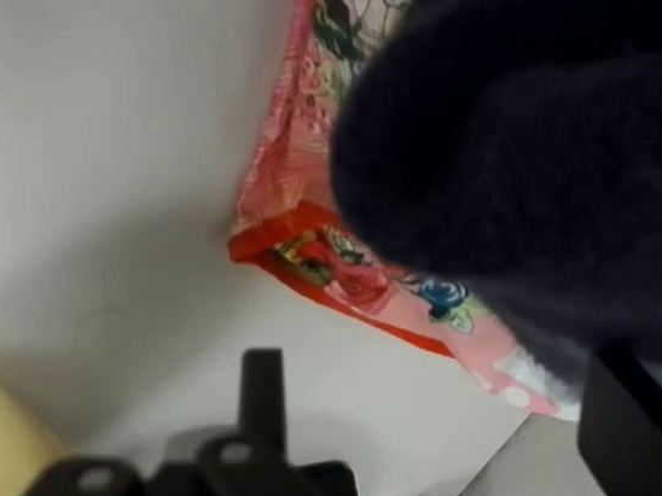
- Is the surface at (213, 56) more than 100 millimeters from where the picture was taken? Answer yes or no.
- yes
- what is distance of the surface at (110, 129) to the camera
- approximately 276 millimeters
- Would you say the surface at (642, 89) is behind the surface at (231, 48), depth-wise, from the camera's view? Answer yes or no.
- no
- Length of the straight line joining the surface at (642, 89) and the surface at (193, 443)?
- approximately 307 millimeters
- i need the depth for the surface at (574, 276)
- approximately 134 millimeters
